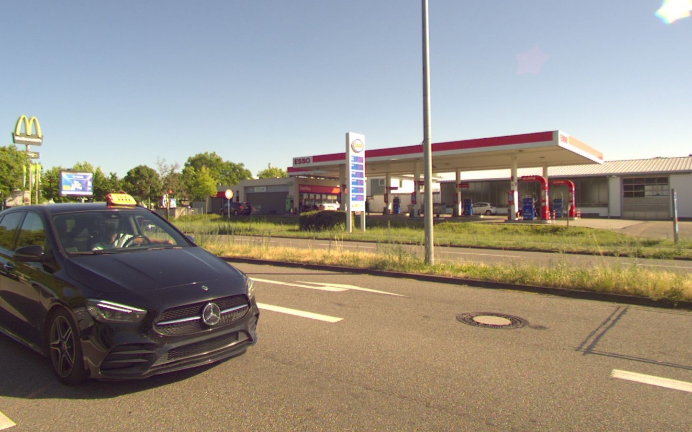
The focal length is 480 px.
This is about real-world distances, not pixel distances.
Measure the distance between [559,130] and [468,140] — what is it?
5.90 meters

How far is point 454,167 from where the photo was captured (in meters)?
47.2

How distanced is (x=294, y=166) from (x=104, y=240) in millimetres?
40155

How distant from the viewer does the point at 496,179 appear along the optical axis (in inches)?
2272

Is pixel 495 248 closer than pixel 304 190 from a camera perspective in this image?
Yes

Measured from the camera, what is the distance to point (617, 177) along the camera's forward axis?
5115cm

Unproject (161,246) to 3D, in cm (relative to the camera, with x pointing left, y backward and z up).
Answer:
(189, -473, -31)

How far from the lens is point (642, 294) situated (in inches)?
296

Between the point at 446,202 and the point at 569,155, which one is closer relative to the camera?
the point at 569,155

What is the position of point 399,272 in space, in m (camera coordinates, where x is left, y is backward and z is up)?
(-1.04, -9.71, -1.09)

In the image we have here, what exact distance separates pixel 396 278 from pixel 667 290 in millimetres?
4252

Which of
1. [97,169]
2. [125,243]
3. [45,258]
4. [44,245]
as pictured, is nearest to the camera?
[45,258]

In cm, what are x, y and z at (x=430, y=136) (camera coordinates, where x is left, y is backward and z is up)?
(-172, -1000, 159)

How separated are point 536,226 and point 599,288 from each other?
23635 millimetres

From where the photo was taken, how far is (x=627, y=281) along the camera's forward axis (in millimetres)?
7952

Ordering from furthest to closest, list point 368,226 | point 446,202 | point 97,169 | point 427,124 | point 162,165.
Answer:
point 97,169, point 446,202, point 162,165, point 368,226, point 427,124

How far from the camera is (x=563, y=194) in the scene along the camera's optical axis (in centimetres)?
4358

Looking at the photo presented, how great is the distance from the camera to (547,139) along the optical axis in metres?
32.5

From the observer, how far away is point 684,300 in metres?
7.17

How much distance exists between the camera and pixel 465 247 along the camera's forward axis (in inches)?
870

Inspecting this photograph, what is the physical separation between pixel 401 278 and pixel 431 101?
3.59 metres

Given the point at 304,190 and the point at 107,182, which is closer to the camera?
the point at 304,190

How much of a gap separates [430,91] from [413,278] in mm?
3770
